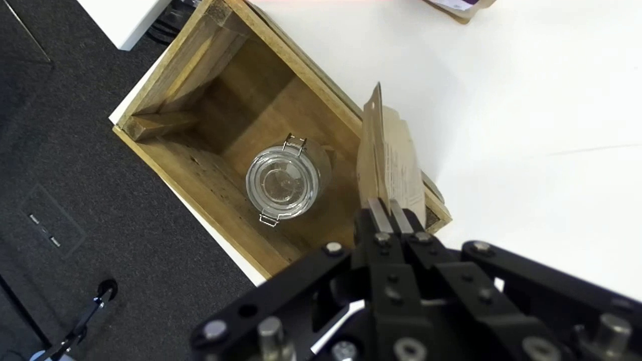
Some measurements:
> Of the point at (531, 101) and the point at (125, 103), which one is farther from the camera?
the point at (125, 103)
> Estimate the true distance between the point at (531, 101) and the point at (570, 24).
9.6 cm
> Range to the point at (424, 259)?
11.6 cm
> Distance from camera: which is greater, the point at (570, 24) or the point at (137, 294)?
the point at (137, 294)
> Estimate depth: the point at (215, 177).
49.8 cm
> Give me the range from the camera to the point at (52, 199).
163.2 cm
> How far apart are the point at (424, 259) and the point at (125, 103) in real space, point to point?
59.1 cm
